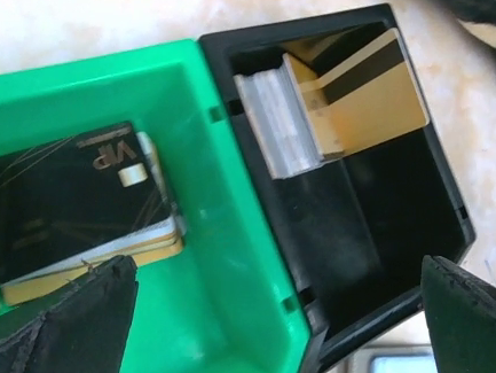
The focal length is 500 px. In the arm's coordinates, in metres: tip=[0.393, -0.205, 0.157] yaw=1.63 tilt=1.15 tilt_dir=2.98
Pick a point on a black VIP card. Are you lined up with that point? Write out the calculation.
Black VIP card: at (61, 196)
Where the gripper would land if lowered straight down: (166, 293)
Offset right in the image ≈ -0.059 m
Offset up in the image ≈ 0.041 m
Image right, in the arm's axes = (cos(yaw), sin(yaw)) = (cos(1.63), sin(1.63)) = (-0.059, 0.998)
Image up, in the arm's axes = (-sin(yaw), cos(yaw)) = (-0.998, -0.059)
Move = offset right · image right + offset up · image up = -0.059 · (-0.059, 0.998) + 0.041 · (-0.998, -0.059) = (-0.037, -0.061) m
New position = tip + move = (0.393, -0.205) + (-0.037, -0.061) = (0.356, -0.266) m
Distance to move = √((-0.037)² + (-0.061)²) = 0.071 m
Lined up (within 0.02 m)? 0.071 ≥ 0.02, so no
